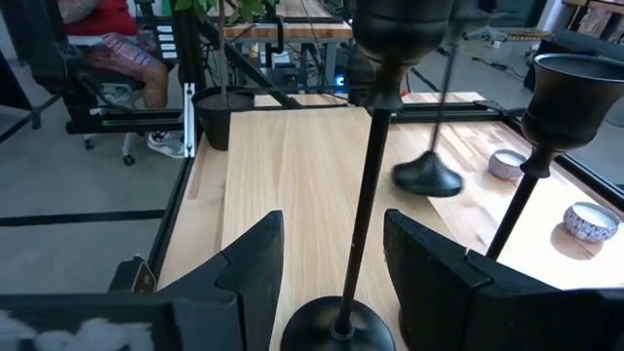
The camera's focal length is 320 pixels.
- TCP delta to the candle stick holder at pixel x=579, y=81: Right 3.1in, up 1.9in, forward 0.6in
